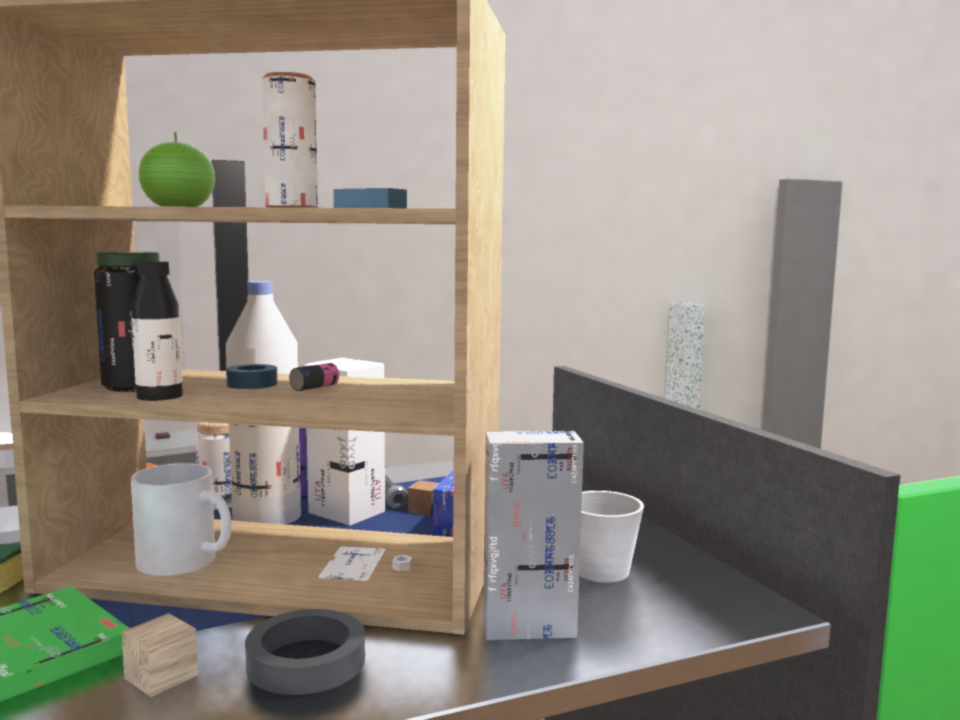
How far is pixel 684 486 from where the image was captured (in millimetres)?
1071

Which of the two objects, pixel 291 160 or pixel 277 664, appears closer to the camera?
pixel 277 664

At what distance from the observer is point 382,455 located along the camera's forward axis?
1066mm

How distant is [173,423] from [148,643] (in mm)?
4328

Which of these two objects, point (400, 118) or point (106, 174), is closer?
point (106, 174)

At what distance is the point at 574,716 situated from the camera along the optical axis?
139.4 cm

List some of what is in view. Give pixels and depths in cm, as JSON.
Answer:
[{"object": "nut", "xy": [402, 563], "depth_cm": 86.4}, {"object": "card", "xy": [352, 563], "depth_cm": 88.3}]

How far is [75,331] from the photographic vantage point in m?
0.88

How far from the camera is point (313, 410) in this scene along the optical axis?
2.532 feet

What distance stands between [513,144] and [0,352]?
11.259ft

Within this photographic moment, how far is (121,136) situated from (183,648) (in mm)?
602

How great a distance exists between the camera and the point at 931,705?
1.52 m

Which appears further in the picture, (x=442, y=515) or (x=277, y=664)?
(x=442, y=515)

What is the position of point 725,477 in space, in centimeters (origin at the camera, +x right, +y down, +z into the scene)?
(30.6, 14.6, 99.3)

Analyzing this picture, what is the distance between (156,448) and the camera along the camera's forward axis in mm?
1831

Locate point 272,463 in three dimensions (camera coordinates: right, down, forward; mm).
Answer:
(-262, 131, 1008)

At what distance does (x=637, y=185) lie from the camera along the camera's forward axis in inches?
151.51

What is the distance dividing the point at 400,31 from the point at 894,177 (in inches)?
134.10
